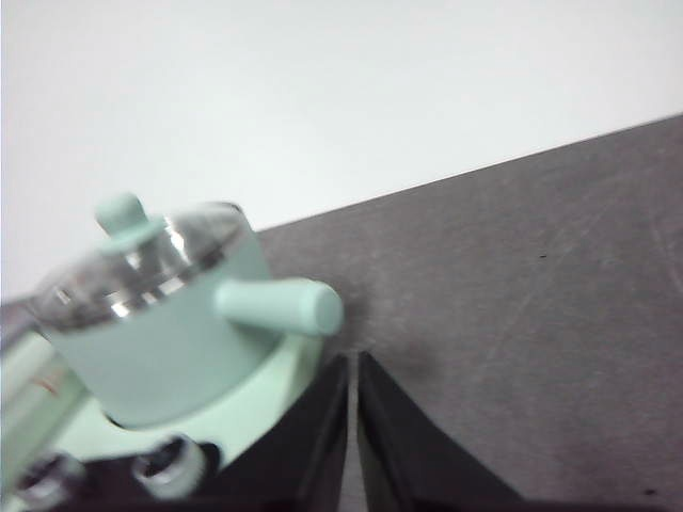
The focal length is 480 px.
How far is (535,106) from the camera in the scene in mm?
668

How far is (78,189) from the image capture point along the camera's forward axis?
80.9 cm

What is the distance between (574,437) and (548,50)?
1.748ft

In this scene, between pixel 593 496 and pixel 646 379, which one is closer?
pixel 593 496

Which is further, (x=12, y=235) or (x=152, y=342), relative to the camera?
(x=12, y=235)

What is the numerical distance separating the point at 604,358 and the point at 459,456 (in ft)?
0.945

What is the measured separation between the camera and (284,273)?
0.614 m

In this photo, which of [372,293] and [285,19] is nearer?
[372,293]

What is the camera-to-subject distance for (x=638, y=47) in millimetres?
620

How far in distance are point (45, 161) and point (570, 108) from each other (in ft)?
2.670

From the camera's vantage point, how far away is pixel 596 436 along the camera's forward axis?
271mm

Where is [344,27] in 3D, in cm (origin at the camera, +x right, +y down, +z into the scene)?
(-0.8, -30.6, 65.0)

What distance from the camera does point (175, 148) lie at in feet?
2.483

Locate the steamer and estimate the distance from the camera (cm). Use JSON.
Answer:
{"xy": [161, 331], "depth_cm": 29.8}

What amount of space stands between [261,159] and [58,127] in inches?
12.95

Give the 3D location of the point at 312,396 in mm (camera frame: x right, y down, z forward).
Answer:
(-8, 29, 97)

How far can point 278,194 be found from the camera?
2.535 feet

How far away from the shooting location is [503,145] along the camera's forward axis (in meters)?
0.697
